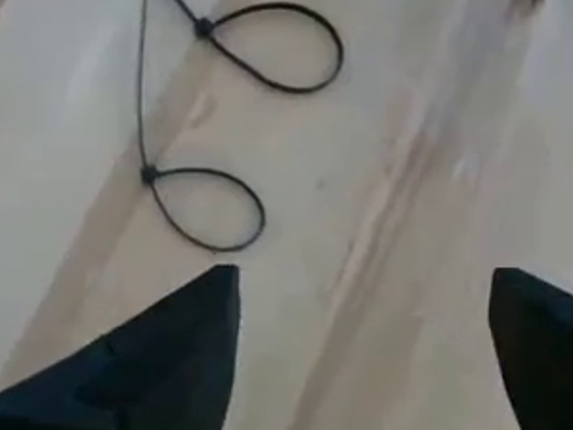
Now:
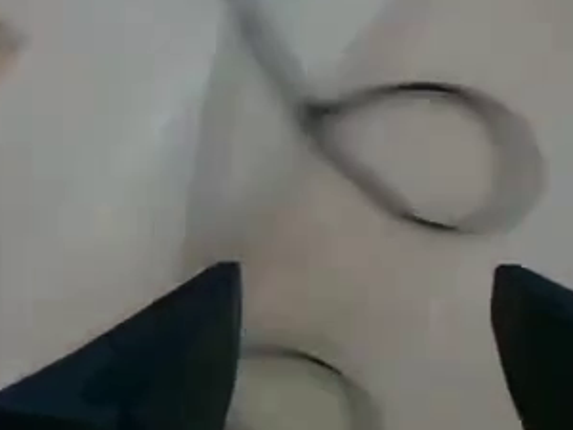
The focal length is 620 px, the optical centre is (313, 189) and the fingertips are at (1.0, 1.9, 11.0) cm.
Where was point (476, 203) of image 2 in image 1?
[317, 77]
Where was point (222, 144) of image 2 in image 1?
[149, 50]
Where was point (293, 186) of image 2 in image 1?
[198, 72]
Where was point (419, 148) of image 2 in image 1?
[276, 43]
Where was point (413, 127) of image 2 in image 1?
[271, 31]
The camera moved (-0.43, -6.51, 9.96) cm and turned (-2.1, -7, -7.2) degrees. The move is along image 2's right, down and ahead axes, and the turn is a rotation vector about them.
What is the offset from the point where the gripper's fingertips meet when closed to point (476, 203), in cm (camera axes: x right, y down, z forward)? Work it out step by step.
Same point in image 1: (317, 77)
Lens distortion: small
Without the rotation = (317, 77) rotated by (2.1, 7, 7.2) degrees = (409, 58)
Shift in y = 58 - 203 = -145 px
Pixels from centre = 58 - 189 = -131 px
Depth = (focal length · move down - pixels from centre · move ahead) / shift = (620 · (-6.51) - (-131) · 9.96) / (-145) = (-4036.2 - (-1304.76)) / (-145) = -2731.44 / (-145) = 18.8 cm
Right of the camera = (x - centre x) · depth / focal length = (476 - 313) · 18.8 / 620 = 4.9 cm
Down from the camera = (y - centre y) · depth / focal length = (203 - 189) · 18.8 / 620 = 0.4 cm
From the fingertips = (right, down, depth) - fingertips = (4.9, 0.4, 18.8) - (1.0, 1.9, 11.0) = (3.9, -1.5, 7.8) cm
Between the fingers? no
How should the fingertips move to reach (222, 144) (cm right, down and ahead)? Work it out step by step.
Same point in image 1: (149, 50)
Lens distortion: small
Without the rotation = (149, 50) rotated by (2.1, 7, 7.2) degrees = (246, 15)
Shift in y = 15 - 144 = -129 px
Pixels from centre = 15 - 189 = -174 px
Depth = (focal length · move down - pixels from centre · move ahead) / shift = (620 · (-6.51) - (-174) · 9.96) / (-129) = (-4036.2 - (-1733.04)) / (-129) = -2303.16 / (-129) = 17.9 cm
Right of the camera = (x - centre x) · depth / focal length = (222 - 313) · 17.9 / 620 = -2.6 cm
Down from the camera = (y - centre y) · depth / focal length = (144 - 189) · 17.9 / 620 = -1.3 cm
From the fingertips = (right, down, depth) - fingertips = (-2.6, -1.3, 17.9) - (1.0, 1.9, 11.0) = (-3.6, -3.2, 6.9) cm
Between the fingers? no
